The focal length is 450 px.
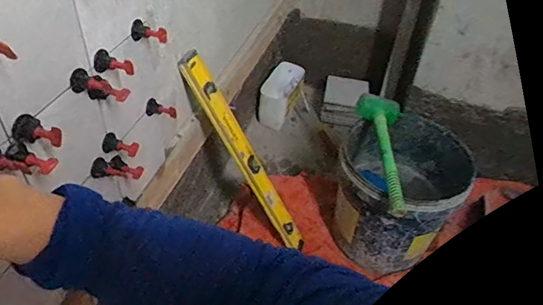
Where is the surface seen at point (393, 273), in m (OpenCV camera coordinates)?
(0.323, 0.319, 1.190)

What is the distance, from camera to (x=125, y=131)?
2.339 feet

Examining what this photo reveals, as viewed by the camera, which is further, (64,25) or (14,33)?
(64,25)

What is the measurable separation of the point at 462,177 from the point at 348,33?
2.261 feet

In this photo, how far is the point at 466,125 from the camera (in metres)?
1.359

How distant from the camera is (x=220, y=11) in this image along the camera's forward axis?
3.407 ft

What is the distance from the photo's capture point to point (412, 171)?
4.097 feet

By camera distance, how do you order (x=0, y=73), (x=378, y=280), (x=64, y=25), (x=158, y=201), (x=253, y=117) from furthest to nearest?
1. (x=253, y=117)
2. (x=378, y=280)
3. (x=158, y=201)
4. (x=64, y=25)
5. (x=0, y=73)

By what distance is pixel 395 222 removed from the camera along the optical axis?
102.8cm

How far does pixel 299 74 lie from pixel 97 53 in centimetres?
112.4

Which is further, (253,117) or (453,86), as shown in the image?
(253,117)

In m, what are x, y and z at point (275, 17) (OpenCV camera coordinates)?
(0.012, -0.438, 1.462)

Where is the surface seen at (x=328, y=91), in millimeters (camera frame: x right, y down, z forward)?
(223, -237, 1749)

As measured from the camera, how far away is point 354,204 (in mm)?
1093

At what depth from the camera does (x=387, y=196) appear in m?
0.964

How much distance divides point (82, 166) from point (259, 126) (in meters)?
1.015

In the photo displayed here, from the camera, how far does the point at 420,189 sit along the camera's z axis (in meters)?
1.287

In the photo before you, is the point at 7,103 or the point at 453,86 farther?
the point at 453,86

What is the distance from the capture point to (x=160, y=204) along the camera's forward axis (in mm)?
945

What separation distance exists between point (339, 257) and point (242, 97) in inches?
25.12

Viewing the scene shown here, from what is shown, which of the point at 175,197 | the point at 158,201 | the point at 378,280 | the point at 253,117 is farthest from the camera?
the point at 253,117

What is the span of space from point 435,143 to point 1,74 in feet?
3.404

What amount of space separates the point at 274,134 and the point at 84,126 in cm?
107.2
